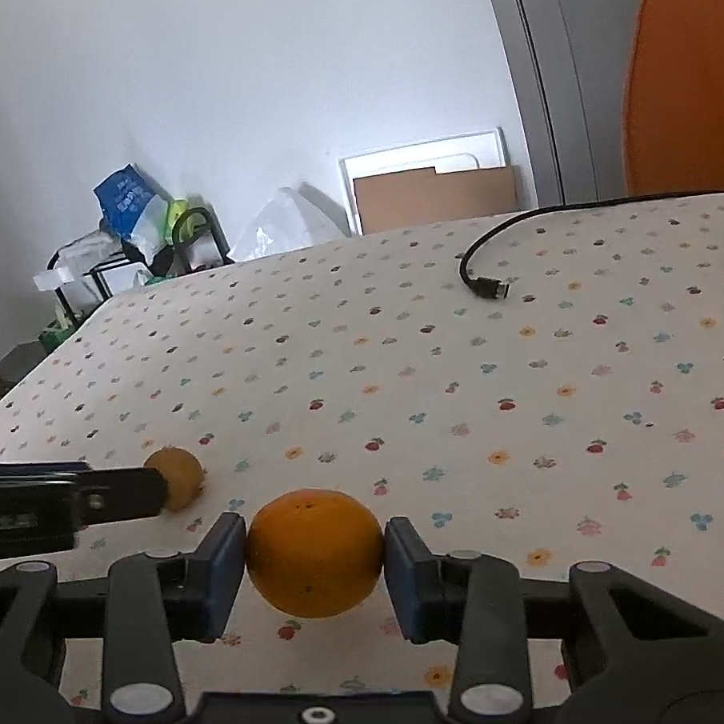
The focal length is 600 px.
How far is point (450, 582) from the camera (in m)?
0.10
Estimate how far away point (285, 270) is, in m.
0.43
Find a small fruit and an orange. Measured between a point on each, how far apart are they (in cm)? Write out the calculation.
Small fruit: at (182, 471), depth ≈ 24.3 cm
Orange: at (316, 550), depth ≈ 12.2 cm
Difference in the image plane ≈ 5.6 cm
Depth difference = 24.3 − 12.2 = 12.1 cm
Straight-line distance = √(difference in the image plane² + depth difference²) = √(5.6² + 12.1²) = 13.3 cm
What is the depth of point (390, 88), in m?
1.42
